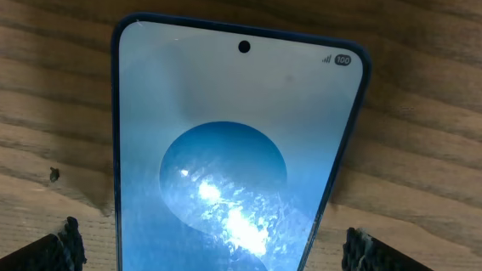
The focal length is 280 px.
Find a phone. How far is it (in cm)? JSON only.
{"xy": [239, 95], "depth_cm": 8.3}
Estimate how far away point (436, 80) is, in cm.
8.9
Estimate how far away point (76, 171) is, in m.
0.103
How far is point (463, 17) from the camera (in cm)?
8.2
